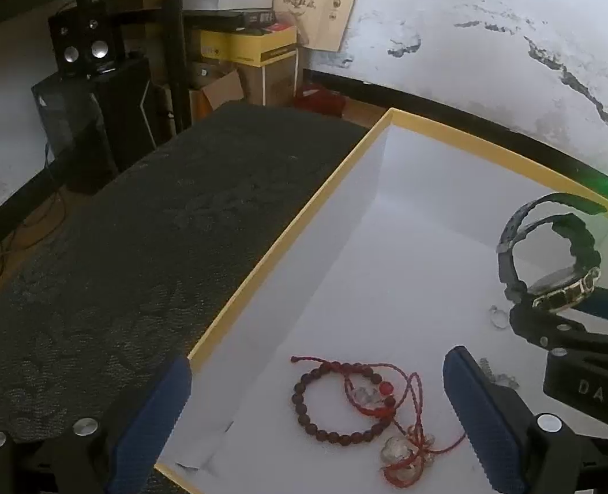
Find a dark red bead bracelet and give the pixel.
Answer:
[336, 410]

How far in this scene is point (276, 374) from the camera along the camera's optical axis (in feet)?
0.756

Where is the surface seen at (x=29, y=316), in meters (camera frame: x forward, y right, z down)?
(0.246, -0.251, 0.061)

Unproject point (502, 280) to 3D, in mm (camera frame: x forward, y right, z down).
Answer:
(177, 112, 19)

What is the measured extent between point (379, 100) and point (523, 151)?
0.716 meters

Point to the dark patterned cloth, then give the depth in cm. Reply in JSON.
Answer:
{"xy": [128, 274], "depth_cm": 28.5}

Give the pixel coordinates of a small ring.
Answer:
(498, 317)

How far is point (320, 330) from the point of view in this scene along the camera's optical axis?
25.6 centimetres

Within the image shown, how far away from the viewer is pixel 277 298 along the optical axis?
20.2 centimetres

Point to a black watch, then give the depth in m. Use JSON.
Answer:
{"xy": [552, 257], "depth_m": 0.286}

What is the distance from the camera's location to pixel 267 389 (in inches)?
8.74

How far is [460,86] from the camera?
51.93 inches

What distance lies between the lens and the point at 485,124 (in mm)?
1374

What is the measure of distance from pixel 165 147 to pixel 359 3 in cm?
131.0

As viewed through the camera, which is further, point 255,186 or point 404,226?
point 255,186

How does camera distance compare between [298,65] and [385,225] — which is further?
[298,65]

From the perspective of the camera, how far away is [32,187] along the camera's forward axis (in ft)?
3.095

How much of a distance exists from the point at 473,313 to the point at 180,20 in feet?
2.811

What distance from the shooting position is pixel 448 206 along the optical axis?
1.040 ft

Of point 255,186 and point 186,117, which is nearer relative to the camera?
point 255,186

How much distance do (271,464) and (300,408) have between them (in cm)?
4.2
